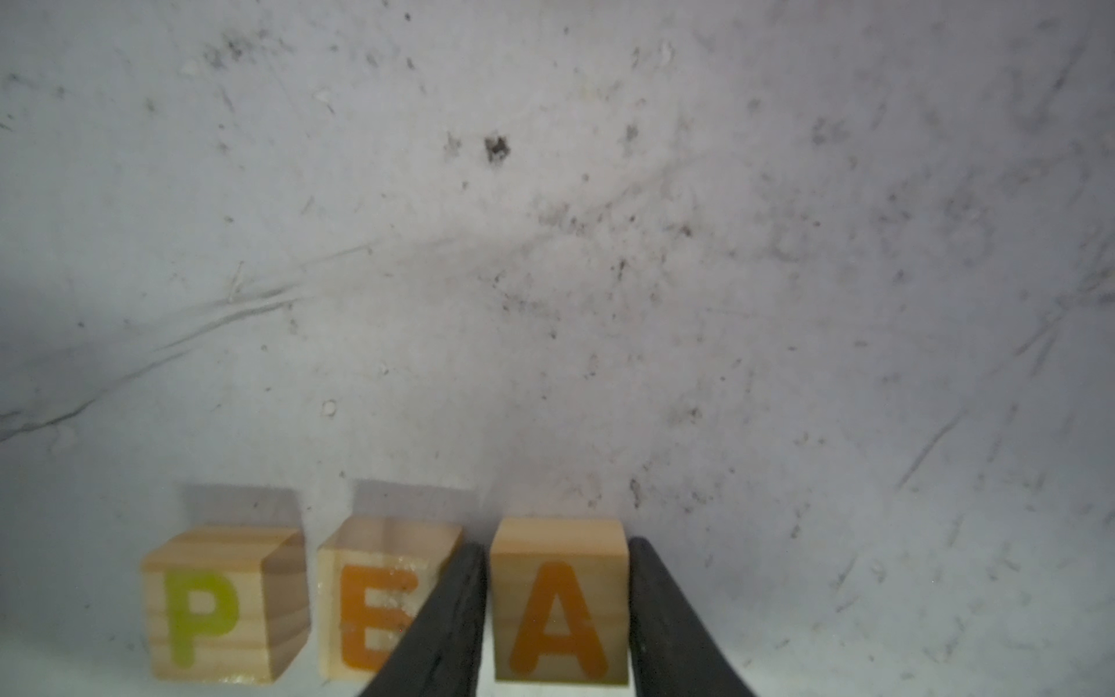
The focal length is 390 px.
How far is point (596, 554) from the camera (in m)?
0.09
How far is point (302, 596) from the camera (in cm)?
10.2
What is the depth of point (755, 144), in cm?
8.8
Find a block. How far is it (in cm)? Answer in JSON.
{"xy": [559, 562], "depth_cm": 8.6}
